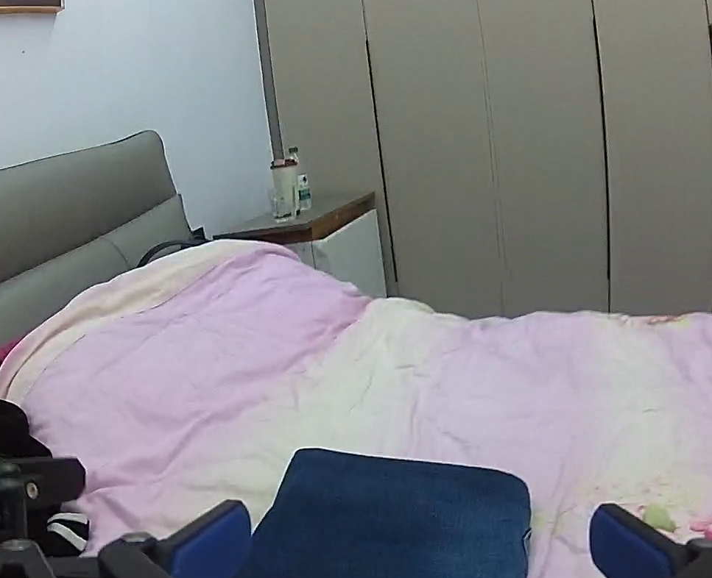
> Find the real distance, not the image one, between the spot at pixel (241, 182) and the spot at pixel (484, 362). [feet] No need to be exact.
5 feet.
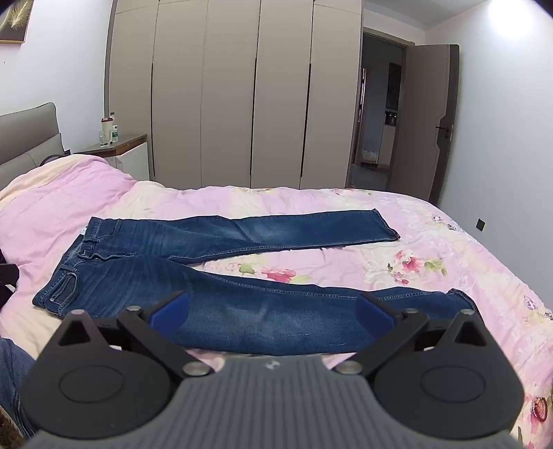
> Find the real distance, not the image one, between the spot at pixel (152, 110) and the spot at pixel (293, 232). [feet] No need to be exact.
6 feet.
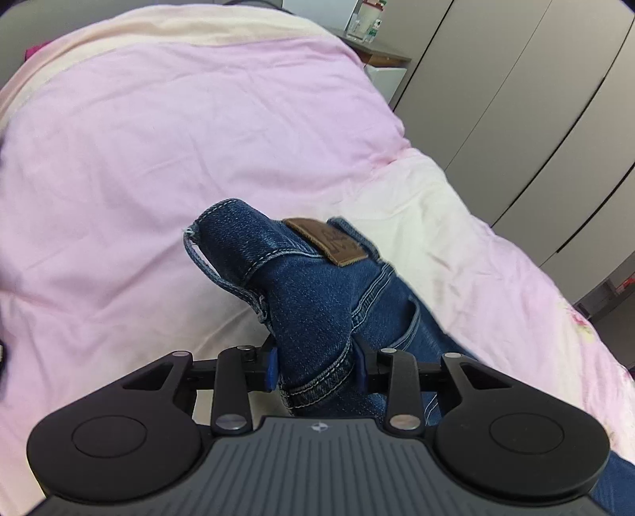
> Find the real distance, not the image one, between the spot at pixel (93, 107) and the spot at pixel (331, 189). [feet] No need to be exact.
1 foot.
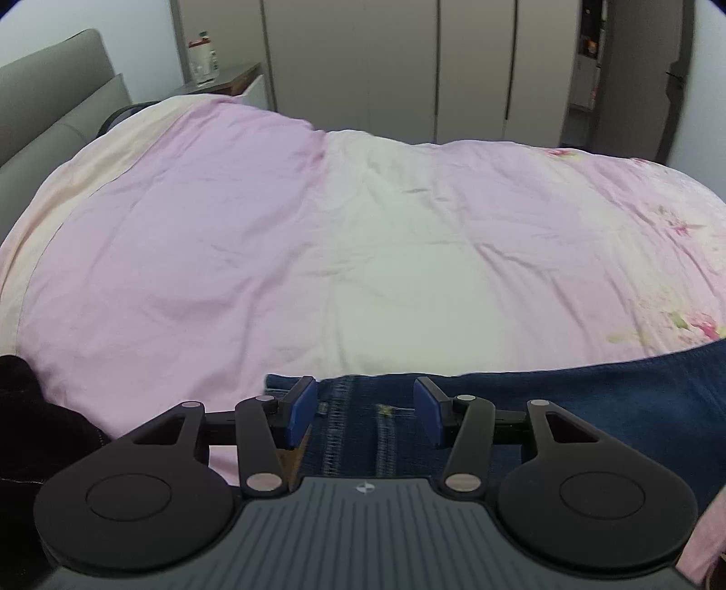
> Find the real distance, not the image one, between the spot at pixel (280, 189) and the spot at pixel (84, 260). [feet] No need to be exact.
1 foot.
